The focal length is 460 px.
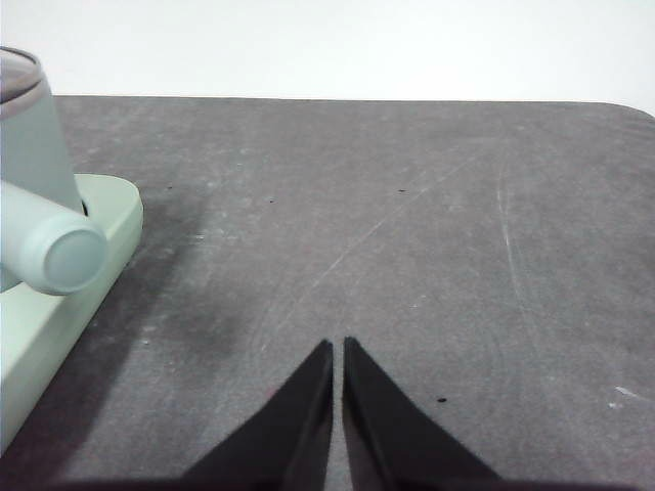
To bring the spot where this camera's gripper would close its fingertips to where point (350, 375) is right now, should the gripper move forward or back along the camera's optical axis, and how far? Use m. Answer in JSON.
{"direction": "back", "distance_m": 0.024}

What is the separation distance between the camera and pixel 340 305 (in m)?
0.311

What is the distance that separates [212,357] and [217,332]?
0.020m

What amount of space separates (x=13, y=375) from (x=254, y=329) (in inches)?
5.02

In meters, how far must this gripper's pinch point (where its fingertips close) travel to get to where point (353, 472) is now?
0.029

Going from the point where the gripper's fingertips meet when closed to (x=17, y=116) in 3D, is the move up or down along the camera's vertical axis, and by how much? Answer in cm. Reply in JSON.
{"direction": "up", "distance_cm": 9.0}

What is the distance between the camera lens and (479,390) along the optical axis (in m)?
0.256

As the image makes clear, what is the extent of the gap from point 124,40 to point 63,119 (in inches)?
5.72

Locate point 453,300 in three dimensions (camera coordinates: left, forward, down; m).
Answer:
(-0.081, 0.318, 0.039)

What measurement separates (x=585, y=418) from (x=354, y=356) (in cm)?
19.5

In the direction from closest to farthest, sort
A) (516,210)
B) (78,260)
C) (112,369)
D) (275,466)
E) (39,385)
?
1. (275,466)
2. (78,260)
3. (39,385)
4. (112,369)
5. (516,210)

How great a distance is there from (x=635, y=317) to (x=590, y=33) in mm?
501

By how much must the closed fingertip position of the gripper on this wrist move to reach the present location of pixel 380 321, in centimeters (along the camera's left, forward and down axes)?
(-2.8, 17.6, 2.1)

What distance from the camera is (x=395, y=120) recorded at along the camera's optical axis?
620 mm

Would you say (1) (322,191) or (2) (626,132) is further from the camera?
(2) (626,132)

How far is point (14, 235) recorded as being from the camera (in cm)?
16.2

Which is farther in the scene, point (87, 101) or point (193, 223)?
point (87, 101)

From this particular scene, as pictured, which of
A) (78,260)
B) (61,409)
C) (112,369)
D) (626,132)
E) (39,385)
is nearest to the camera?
(78,260)

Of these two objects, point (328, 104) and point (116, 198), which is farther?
point (328, 104)

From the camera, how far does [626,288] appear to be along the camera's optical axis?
1.087 ft

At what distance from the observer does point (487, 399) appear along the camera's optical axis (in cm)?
25.1

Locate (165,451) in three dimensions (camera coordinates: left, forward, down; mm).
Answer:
(82, 222, 100)

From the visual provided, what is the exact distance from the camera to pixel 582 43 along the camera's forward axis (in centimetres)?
64.7

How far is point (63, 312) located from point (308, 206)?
231 millimetres

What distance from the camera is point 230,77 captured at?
0.675 meters

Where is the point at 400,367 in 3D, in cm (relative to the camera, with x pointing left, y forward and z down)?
(-3.8, 26.8, 7.2)

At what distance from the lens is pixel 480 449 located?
0.744 ft
